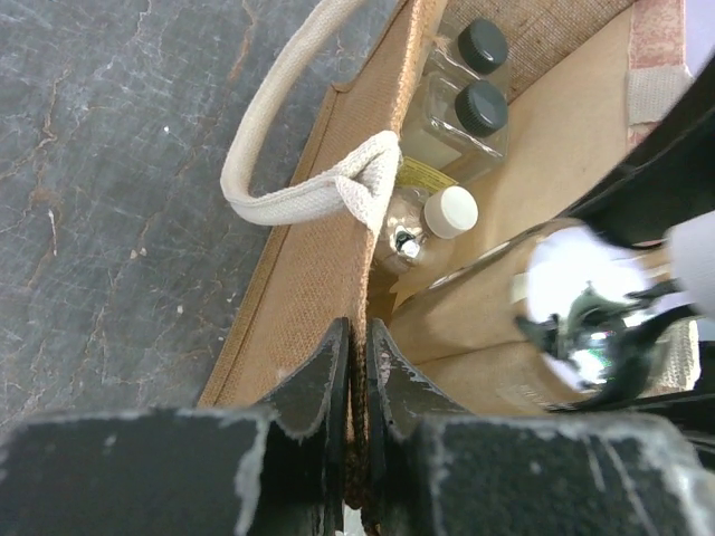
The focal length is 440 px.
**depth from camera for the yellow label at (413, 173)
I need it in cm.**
That's 32.8 cm.

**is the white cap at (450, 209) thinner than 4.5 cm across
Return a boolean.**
True

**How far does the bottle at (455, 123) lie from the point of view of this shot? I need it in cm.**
28.4 cm.

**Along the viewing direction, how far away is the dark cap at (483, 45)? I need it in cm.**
The depth is 29.2 cm.

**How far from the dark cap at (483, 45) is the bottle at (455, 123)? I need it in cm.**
About 6.1 cm, straight-line.

